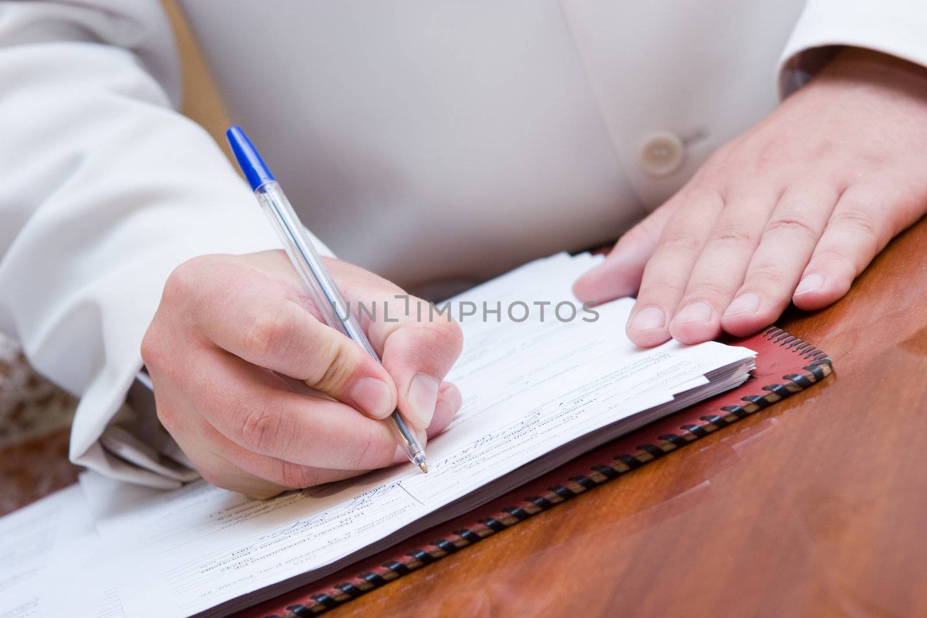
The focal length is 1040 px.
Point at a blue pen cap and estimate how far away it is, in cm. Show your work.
Location: (248, 157)
Edges: (230, 127), (262, 183)
Size in pixels = √((262 − 230)² + (183 − 127)²) = 64 px
Actual size ≈ 2.3 cm
Depth = focal length × actual size / size in pixels = 1040 × 2.3 / 64 = 37.4 cm
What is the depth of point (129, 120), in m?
0.452
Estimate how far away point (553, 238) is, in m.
0.539
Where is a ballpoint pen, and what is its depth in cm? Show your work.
Location: (311, 266)
Edges: (231, 127), (426, 472)
Size in pixels = √((426 − 231)² + (472 − 127)²) = 396 px
Actual size ≈ 13.6 cm
Depth = focal length × actual size / size in pixels = 1040 × 13.6 / 396 = 35.7 cm
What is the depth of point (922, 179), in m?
0.389
